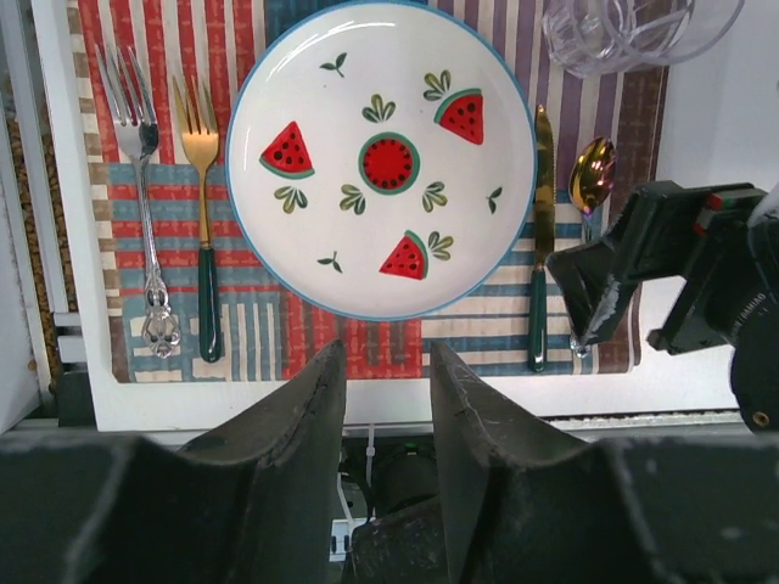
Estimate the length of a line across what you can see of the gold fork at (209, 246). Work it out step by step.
Physical span: about 19.0 cm
Opposite edges: (193, 80), (220, 356)
Span in the image = sqrt((220 - 193)^2 + (356 - 80)^2) = 277 px
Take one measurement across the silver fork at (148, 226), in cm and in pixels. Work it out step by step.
Physical span: about 20.3 cm
Opposite edges: (120, 50), (169, 354)
Span in the image = sqrt((169 - 120)^2 + (354 - 50)^2) = 308 px
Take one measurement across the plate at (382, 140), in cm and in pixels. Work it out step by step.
Physical span: about 20.5 cm
Opposite edges: (228, 161), (534, 161)
Span in the image = 534 - 228 = 306 px
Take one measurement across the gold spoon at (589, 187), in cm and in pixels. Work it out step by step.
Physical span: about 3.1 cm
Opposite edges: (570, 179), (609, 195)
Span in the image = sqrt((609 - 570)^2 + (195 - 179)^2) = 42 px
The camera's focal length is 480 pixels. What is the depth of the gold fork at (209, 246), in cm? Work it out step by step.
Distance = focal length * physical span / span in the image = 480 * 19.0 / 277 = 32.9 cm
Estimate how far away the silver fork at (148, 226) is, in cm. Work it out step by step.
Distance = focal length * physical span / span in the image = 480 * 20.3 / 308 = 31.6 cm
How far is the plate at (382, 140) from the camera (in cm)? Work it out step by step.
Distance = focal length * physical span / span in the image = 480 * 20.5 / 306 = 32.2 cm
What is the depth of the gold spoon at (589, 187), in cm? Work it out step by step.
Distance = focal length * physical span / span in the image = 480 * 3.1 / 42 = 35.4 cm
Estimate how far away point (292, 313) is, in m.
0.352
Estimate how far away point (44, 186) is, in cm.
33.9
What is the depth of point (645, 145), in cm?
34.8
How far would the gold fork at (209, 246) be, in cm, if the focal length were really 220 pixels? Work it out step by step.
Distance = focal length * physical span / span in the image = 220 * 19.0 / 277 = 15.1 cm
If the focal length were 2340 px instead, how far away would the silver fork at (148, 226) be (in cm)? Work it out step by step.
Distance = focal length * physical span / span in the image = 2340 * 20.3 / 308 = 154.2 cm
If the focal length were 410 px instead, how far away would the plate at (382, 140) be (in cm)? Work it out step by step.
Distance = focal length * physical span / span in the image = 410 * 20.5 / 306 = 27.5 cm
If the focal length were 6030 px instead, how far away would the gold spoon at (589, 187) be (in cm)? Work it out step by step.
Distance = focal length * physical span / span in the image = 6030 * 3.1 / 42 = 445.1 cm
